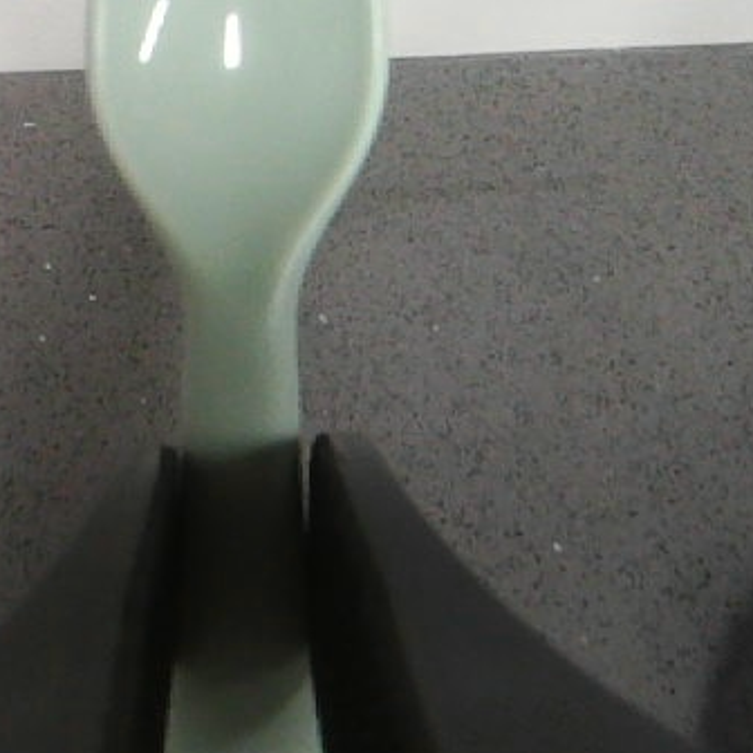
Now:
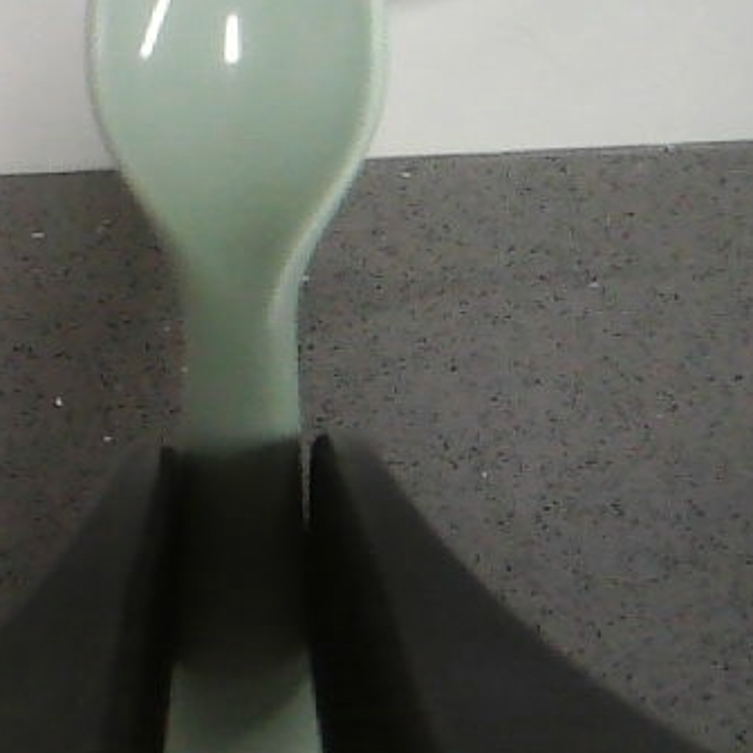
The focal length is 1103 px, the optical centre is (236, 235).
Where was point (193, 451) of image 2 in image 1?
on the gripper
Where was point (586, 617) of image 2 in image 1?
[523, 444]
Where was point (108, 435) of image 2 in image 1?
[93, 294]
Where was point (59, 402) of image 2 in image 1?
[48, 266]
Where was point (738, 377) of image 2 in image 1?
[670, 247]
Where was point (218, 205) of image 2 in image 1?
moved
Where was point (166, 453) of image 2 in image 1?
on the gripper
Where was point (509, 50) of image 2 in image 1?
out of view
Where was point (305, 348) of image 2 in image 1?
hidden
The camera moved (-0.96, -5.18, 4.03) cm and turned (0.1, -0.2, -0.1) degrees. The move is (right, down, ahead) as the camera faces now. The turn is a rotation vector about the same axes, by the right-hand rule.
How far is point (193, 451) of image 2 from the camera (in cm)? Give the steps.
Same point in image 1: it moves with the camera, so can't triangulate
Estimated depth ≈ 11.5 cm
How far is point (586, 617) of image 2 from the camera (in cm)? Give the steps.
Same point in image 1: (523, 444)
Lens distortion: small
Corrected for the turn = (523, 444) rotated by (-0.1, 0.2, 0.1) degrees = (527, 447)
Disparity in y = 447 − 617 = -170 px
Pixels from centre = 447 − 235 = 212 px
Depth = (focal length × move down − pixels from centre × move ahead) / disparity = (1103 × (-5.18) − 212 × 4.03) / (-170) = (-5713.54 − 854.36) / (-170) = -6567.9 / (-170) = 38.6 cm
